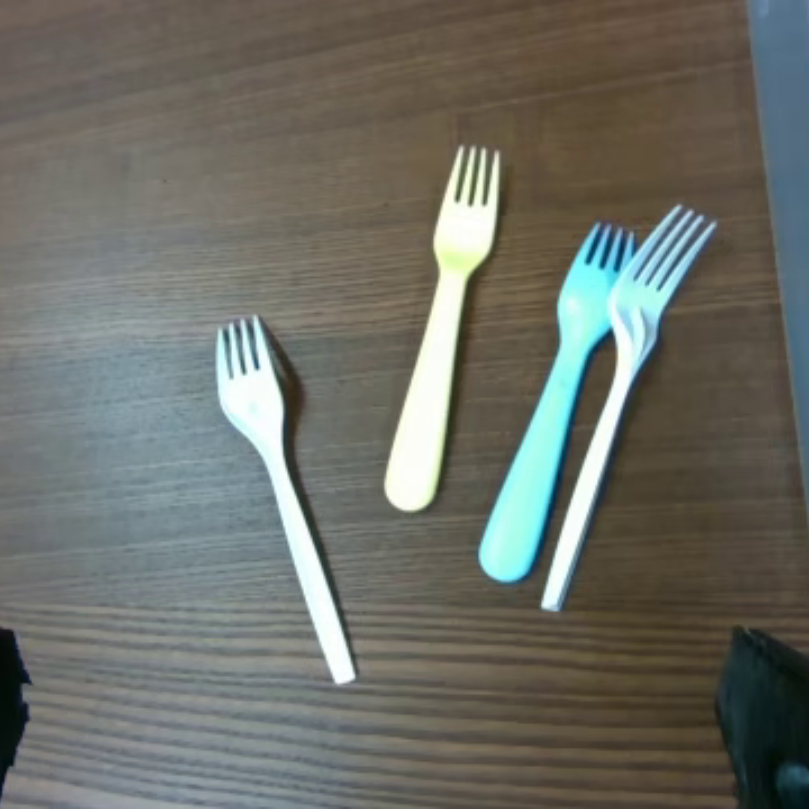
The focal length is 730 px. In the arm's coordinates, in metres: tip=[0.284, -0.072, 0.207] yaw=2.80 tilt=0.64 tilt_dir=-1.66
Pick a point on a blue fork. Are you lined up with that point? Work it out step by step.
Blue fork: pixel (524, 497)
Going straight down, the gripper lands at: (466, 569)
Gap right in the image ~ 0.024 m
Gap up in the image ~ 0.030 m
Image right, in the arm's axes = (cos(yaw), sin(yaw)) = (cos(2.80), sin(2.80)) = (-0.942, 0.335)
Image up, in the arm's axes = (-sin(yaw), cos(yaw)) = (-0.335, -0.942)
Move = gap right * image right + gap up * image up = 0.024 * (-0.942, 0.335) + 0.030 * (-0.335, -0.942) = (-0.033, -0.020) m
Goal = tip + move = (0.284, -0.072) + (-0.033, -0.020) = (0.251, -0.092) m
Length of the move = sqrt((-0.033)**2 + (-0.020)**2) = 0.039 m
Lined up (within 0.02 m)? 0.039 >= 0.02, so no
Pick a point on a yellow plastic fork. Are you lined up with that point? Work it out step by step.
Yellow plastic fork: pixel (466, 228)
Going straight down, the gripper lands at: (466, 569)
Gap right in the image ~ 0.002 m
Gap up in the image ~ 0.148 m
Image right, in the arm's axes = (cos(yaw), sin(yaw)) = (cos(2.80), sin(2.80)) = (-0.942, 0.335)
Image up, in the arm's axes = (-sin(yaw), cos(yaw)) = (-0.335, -0.942)
Move = gap right * image right + gap up * image up = 0.002 * (-0.942, 0.335) + 0.148 * (-0.335, -0.942) = (-0.051, -0.139) m
Goal = tip + move = (0.284, -0.072) + (-0.051, -0.139) = (0.233, -0.211) m
Length of the move = sqrt((-0.051)**2 + (-0.139)**2) = 0.148 m
Lined up (within 0.02 m)? 0.148 >= 0.02, so no
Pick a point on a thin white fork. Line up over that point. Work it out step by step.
Thin white fork: pixel (250, 394)
Going straight down, the gripper lands at: (466, 569)
Gap right in the image ~ -0.093 m
Gap up in the image ~ 0.074 m
Image right, in the arm's axes = (cos(yaw), sin(yaw)) = (cos(2.80), sin(2.80)) = (-0.942, 0.335)
Image up, in the arm's axes = (-sin(yaw), cos(yaw)) = (-0.335, -0.942)
Move = gap right * image right + gap up * image up = -0.093 * (-0.942, 0.335) + 0.074 * (-0.335, -0.942) = (0.063, -0.101) m
Goal = tip + move = (0.284, -0.072) + (0.063, -0.101) = (0.347, -0.173) m
Length of the move = sqrt(0.063**2 + (-0.101)**2) = 0.119 m
Lined up to begin with (within 0.02 m)? 0.119 >= 0.02, so no
